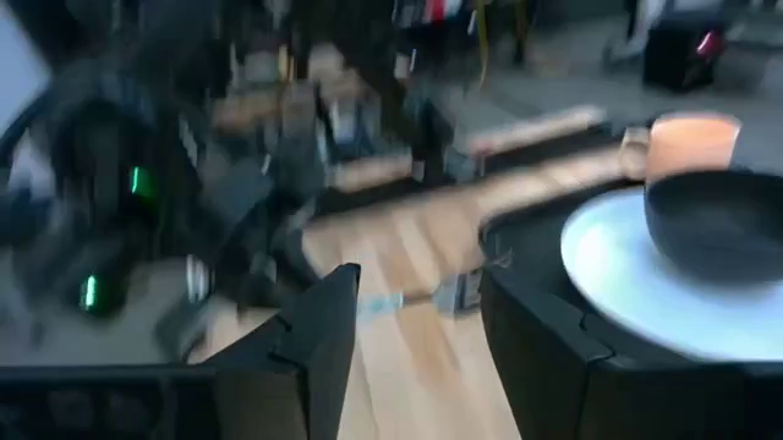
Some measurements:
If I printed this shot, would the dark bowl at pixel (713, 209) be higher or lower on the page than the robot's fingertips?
Higher.

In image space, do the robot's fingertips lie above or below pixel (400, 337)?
Above.

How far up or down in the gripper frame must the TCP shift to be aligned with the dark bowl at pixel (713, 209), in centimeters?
8 cm down.

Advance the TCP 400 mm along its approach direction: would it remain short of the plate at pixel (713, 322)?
Nope.

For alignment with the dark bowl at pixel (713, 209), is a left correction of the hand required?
Nope.

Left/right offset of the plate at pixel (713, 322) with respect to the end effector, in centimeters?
28 cm right.

